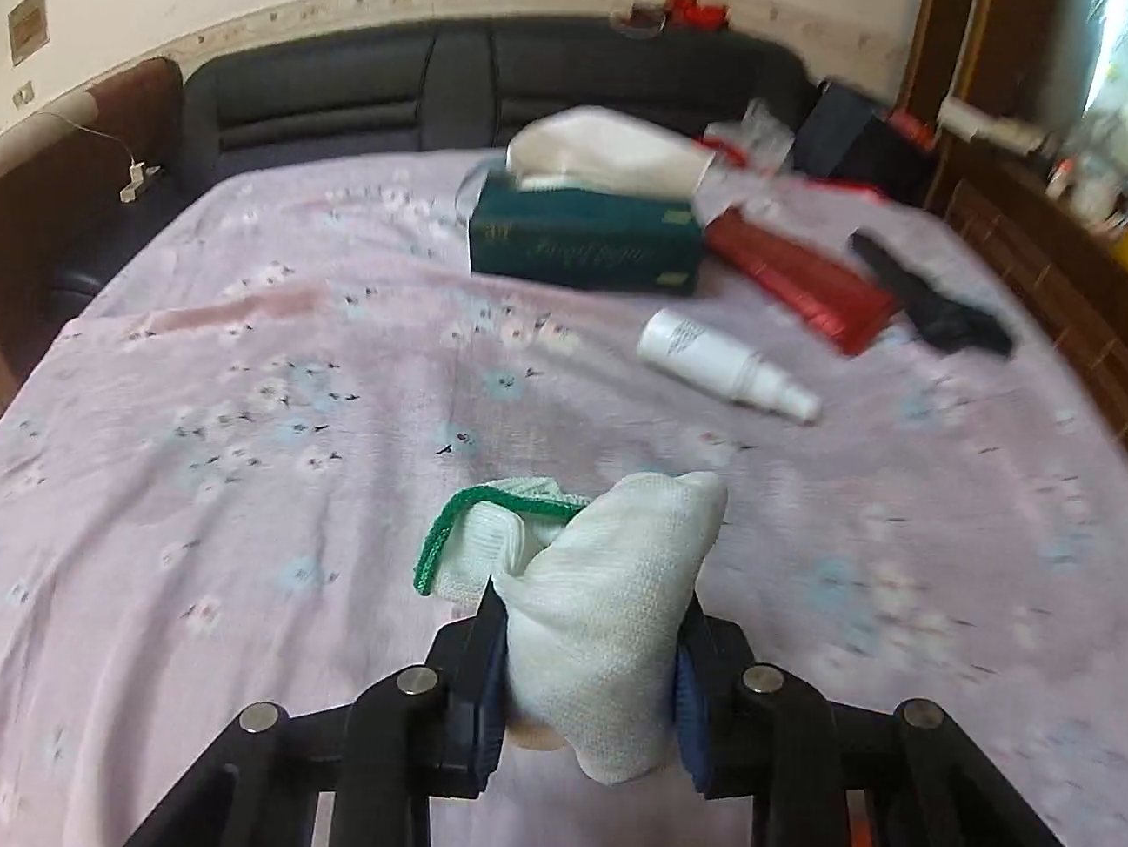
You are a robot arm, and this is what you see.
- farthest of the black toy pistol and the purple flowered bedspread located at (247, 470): the black toy pistol
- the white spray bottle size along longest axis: 4.0 in
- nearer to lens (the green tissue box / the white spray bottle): the white spray bottle
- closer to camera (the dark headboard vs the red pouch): the red pouch
